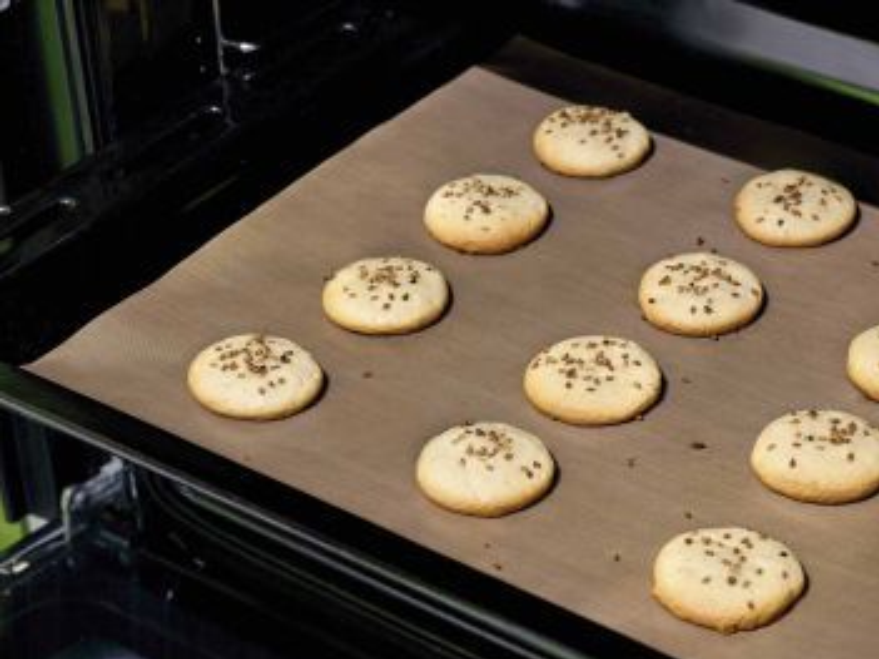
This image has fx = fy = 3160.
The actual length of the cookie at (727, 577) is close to 0.2ft.
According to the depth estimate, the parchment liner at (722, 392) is 4.5ft from the camera.
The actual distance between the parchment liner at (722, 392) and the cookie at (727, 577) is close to 0.5ft.
